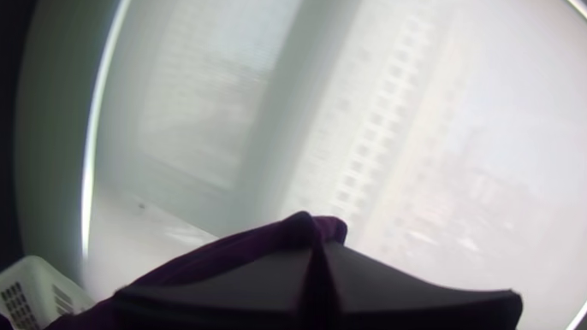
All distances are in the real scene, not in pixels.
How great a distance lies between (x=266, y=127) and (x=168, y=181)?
0.977ft

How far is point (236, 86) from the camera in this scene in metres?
0.636

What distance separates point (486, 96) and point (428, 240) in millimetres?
377

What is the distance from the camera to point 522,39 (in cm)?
51.1

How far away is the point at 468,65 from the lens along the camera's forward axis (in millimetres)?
553

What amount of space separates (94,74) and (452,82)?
92.0 cm

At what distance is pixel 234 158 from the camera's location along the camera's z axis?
0.672 metres

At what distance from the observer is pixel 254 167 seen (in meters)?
0.670

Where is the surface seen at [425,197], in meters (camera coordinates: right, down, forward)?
(0.304, 0.074, 0.631)

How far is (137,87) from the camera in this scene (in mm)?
670

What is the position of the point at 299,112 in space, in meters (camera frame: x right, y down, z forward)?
(0.013, -0.113, 0.630)

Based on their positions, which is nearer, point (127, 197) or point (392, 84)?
point (392, 84)

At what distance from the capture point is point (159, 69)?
2.136ft

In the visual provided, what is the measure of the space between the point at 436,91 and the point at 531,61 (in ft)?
0.961

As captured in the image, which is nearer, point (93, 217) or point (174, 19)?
point (174, 19)

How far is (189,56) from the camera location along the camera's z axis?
634 mm

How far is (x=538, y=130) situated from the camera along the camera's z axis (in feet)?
1.809

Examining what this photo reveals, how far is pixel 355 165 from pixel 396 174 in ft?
0.315

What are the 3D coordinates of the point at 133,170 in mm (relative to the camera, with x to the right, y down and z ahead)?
(-435, 13, 720)

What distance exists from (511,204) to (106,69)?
1142 mm
